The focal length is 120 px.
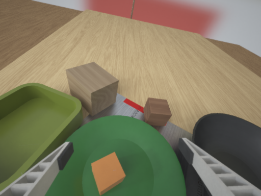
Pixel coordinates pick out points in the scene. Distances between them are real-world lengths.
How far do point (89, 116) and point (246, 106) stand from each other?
0.419 m

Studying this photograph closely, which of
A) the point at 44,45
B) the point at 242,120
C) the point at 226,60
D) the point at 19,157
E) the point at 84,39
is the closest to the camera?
the point at 19,157

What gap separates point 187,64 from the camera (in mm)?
466

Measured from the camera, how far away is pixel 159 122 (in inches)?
8.51

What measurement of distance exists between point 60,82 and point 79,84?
0.102m

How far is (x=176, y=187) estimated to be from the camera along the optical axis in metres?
0.145

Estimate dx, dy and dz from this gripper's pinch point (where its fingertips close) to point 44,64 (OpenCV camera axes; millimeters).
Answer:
(-211, -121, 203)

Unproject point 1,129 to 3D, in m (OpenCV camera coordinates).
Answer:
(-0.181, 0.044, 0.166)

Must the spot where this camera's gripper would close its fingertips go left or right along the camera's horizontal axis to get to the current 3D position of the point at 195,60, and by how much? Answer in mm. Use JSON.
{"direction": "right", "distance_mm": 287}

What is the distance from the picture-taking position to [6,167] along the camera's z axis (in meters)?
0.138

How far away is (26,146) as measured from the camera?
0.515ft

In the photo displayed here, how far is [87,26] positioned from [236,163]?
0.688 m

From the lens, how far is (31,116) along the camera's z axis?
0.187 meters

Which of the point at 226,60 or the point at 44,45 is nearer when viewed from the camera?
the point at 44,45

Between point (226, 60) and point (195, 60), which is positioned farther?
point (226, 60)

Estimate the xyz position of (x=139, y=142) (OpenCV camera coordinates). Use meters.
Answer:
(0.014, 0.070, 0.188)

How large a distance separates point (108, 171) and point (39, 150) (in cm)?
8.0

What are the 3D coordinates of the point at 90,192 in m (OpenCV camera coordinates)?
(-0.046, 0.108, 0.136)

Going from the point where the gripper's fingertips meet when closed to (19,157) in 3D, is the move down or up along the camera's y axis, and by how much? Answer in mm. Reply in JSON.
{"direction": "down", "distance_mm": 38}

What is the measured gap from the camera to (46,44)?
1.205ft

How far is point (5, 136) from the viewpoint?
6.32 inches

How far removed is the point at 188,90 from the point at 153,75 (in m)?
0.106

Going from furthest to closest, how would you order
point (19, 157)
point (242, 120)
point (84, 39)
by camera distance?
point (84, 39)
point (242, 120)
point (19, 157)

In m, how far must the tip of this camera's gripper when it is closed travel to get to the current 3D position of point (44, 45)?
0.422

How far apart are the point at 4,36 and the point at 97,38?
2.138 m

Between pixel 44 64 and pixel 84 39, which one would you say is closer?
pixel 44 64

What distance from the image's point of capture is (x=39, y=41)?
1.773 meters
